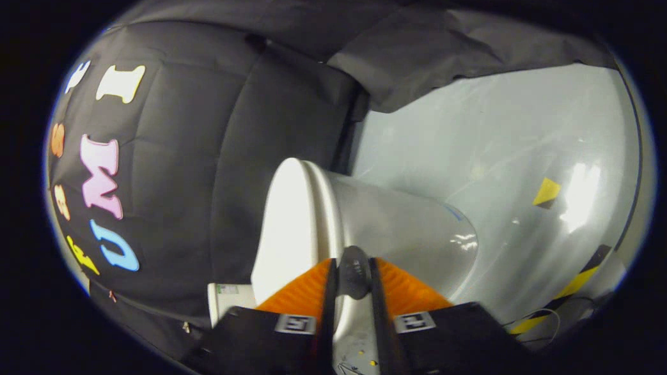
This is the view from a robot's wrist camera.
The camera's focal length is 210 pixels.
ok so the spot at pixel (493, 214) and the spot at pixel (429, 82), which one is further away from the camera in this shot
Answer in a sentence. Between the spot at pixel (493, 214) and the spot at pixel (429, 82), the greater distance from the camera belongs to the spot at pixel (429, 82).
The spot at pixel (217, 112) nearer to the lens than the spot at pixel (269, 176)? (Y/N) Y
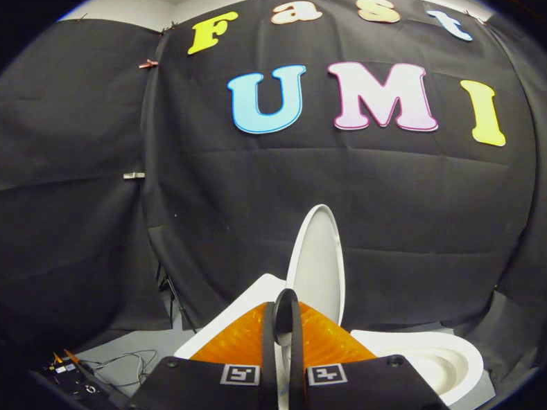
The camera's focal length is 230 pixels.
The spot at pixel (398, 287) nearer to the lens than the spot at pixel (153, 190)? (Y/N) Y
